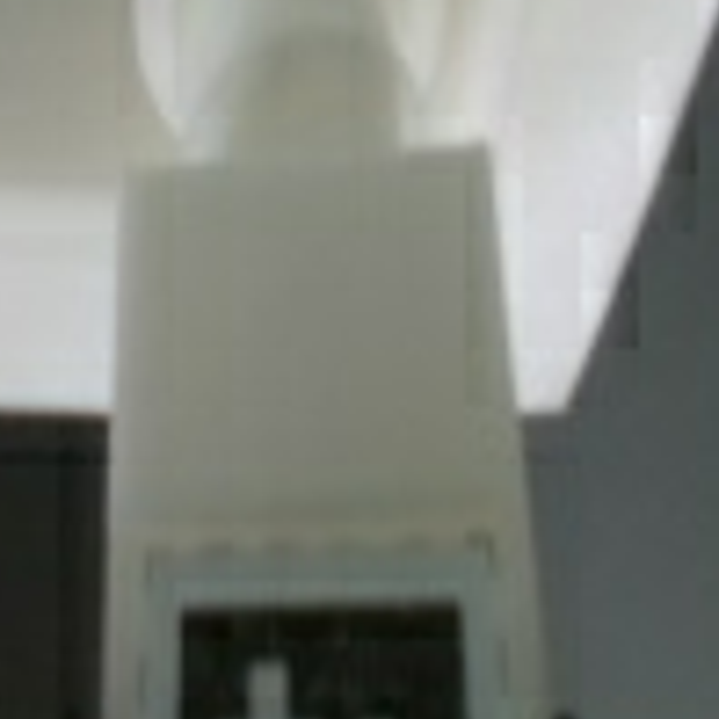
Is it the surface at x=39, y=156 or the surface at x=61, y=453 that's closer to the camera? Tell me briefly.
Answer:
The surface at x=39, y=156 is in front.
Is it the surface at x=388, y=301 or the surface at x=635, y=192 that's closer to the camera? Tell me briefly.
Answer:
The surface at x=388, y=301 is in front.
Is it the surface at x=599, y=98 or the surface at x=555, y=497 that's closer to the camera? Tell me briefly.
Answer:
The surface at x=599, y=98 is in front.
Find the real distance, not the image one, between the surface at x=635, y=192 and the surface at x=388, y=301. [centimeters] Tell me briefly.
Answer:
Somewhere around 6.8 cm.
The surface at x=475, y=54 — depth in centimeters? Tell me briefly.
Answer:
About 12.7 cm.
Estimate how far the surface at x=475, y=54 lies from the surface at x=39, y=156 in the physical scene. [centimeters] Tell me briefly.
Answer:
Close to 5.1 cm.
